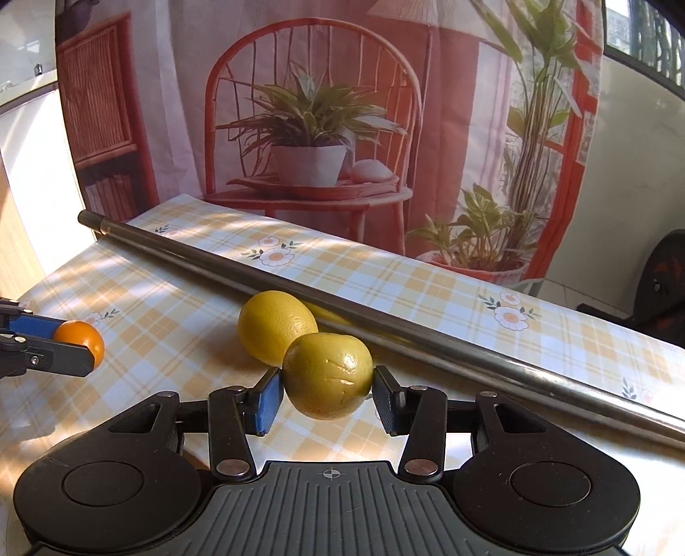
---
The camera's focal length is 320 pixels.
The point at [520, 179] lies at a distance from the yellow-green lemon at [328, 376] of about 72.9 cm.
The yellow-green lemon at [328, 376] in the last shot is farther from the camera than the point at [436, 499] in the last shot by 8.2 cm.
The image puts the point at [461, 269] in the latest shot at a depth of 76.6 cm.
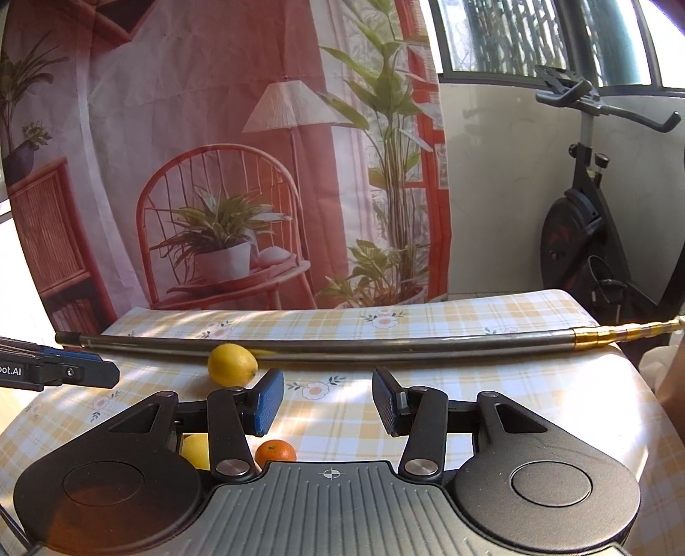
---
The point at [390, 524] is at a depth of 4.1 cm.
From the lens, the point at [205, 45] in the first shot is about 39.7 cm away.
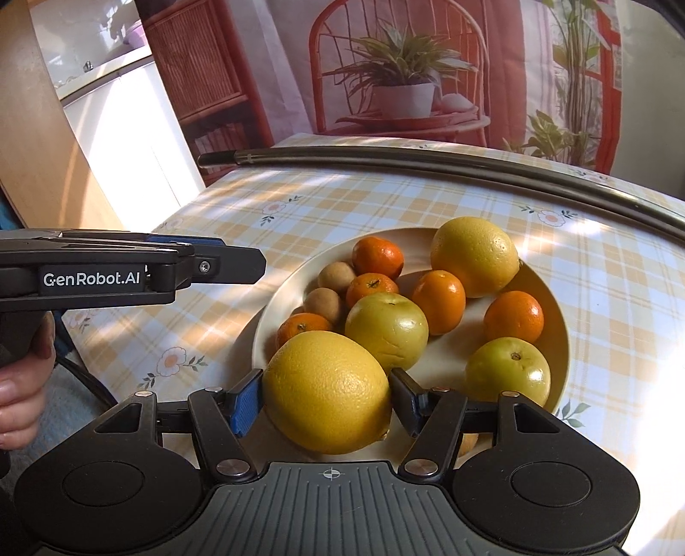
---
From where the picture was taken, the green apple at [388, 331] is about 15.5 cm away.
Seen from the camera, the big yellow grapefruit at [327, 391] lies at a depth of 10.9 cm.
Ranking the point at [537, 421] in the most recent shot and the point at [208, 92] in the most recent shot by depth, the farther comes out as the point at [208, 92] in the most recent shot.
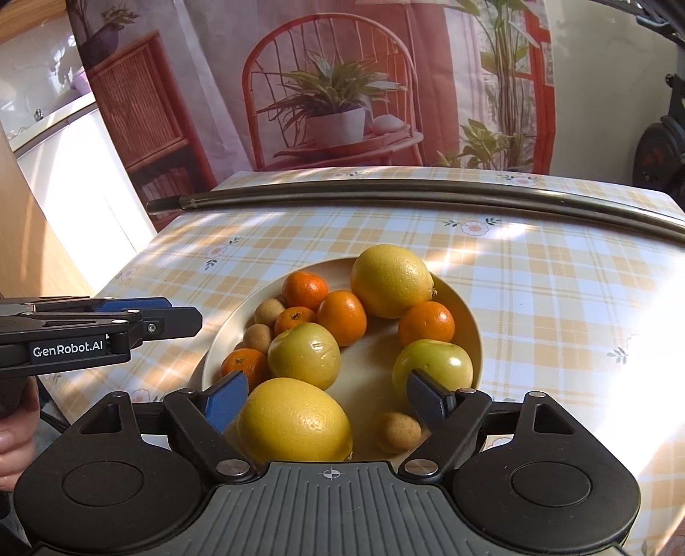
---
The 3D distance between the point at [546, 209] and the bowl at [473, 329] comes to 23.0 cm.
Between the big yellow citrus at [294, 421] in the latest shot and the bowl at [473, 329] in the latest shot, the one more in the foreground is the big yellow citrus.
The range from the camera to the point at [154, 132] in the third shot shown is 101.2 cm.
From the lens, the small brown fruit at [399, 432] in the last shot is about 16.0 cm away.
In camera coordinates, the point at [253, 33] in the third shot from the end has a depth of 55.1 cm.
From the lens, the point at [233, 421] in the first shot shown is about 7.8 cm away.
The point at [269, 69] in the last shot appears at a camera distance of 55.8 cm.
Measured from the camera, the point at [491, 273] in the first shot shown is 76.6 cm away.
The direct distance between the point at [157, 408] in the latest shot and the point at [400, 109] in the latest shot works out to 80.3 cm.
